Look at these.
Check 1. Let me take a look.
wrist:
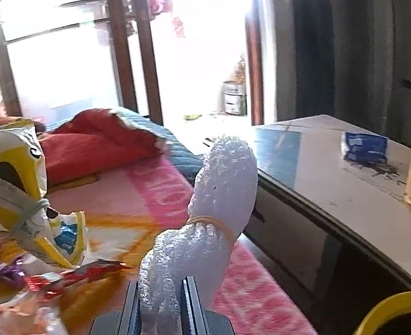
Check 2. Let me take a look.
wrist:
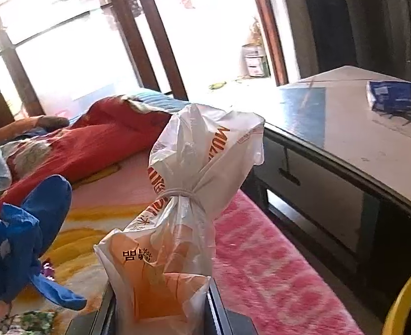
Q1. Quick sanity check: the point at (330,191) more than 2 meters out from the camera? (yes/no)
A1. No.

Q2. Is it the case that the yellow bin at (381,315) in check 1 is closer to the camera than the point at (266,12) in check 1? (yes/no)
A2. Yes.

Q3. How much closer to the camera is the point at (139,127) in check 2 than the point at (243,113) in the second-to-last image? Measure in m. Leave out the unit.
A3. 2.45

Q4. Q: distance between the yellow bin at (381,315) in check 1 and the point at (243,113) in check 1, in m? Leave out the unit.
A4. 2.81

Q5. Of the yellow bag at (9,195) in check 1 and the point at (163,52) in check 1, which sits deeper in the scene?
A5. point at (163,52) in check 1

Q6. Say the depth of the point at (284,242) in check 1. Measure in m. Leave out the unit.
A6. 0.82

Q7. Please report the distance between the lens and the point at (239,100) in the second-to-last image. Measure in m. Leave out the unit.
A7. 2.99

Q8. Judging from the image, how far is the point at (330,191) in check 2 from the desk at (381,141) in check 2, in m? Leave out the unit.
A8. 0.19

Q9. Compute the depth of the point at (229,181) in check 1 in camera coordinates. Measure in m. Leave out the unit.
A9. 0.16

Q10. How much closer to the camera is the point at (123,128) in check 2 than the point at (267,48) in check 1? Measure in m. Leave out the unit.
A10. 1.19

